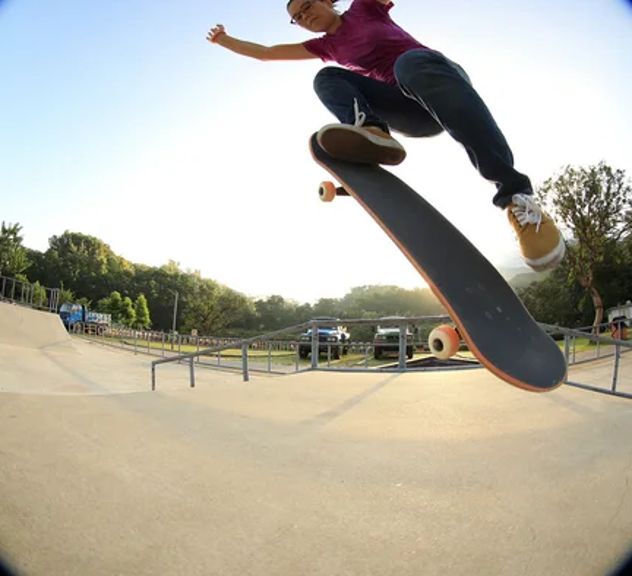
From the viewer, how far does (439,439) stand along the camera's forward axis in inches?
80.7

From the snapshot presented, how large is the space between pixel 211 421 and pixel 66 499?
1.03m

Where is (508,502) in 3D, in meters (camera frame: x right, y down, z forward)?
(0.72, 0.80, 1.36)

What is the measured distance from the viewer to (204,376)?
259 inches

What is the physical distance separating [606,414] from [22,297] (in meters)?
7.65

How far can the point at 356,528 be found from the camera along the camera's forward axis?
4.03 feet

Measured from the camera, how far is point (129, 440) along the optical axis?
1853mm

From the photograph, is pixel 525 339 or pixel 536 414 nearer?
pixel 525 339

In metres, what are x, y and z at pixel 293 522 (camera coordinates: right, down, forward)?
(-0.08, 0.81, 1.24)

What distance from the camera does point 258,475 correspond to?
1.54m

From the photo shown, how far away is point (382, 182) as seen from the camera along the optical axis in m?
1.95

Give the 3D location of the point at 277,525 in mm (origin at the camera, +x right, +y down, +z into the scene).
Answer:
(-132, 802, 1219)

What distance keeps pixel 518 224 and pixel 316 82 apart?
52.6 inches

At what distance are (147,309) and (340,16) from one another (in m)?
19.1

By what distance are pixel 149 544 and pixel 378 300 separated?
8.15 m

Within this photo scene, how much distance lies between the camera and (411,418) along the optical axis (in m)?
2.54

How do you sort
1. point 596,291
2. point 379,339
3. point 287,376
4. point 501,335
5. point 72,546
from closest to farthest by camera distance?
point 72,546 → point 501,335 → point 287,376 → point 596,291 → point 379,339

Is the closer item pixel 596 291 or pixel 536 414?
pixel 536 414

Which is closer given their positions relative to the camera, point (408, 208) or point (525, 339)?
point (525, 339)

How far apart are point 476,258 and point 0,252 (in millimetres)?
10673

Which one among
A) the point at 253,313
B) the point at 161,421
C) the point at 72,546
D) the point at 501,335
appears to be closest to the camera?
the point at 72,546

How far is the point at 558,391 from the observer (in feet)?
11.2

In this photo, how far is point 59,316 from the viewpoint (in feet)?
22.0
